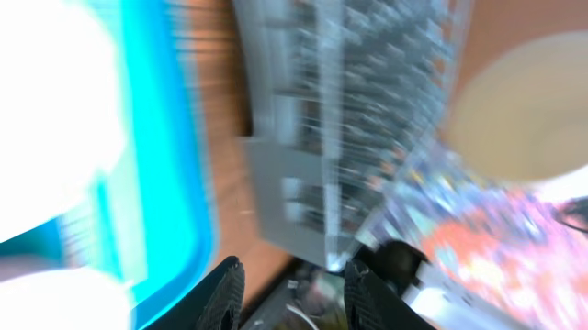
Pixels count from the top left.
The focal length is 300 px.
> Distance of point (15, 107) from camera < 5 centimetres?
No.
> In this picture, how far from the camera is point (180, 142) in centimetres? Round it. Say it as you would aloud.
Twenty-four centimetres.
> What is the depth value of point (333, 194) in centimetres? Round it. Say it as you would aloud.
Twenty-eight centimetres.
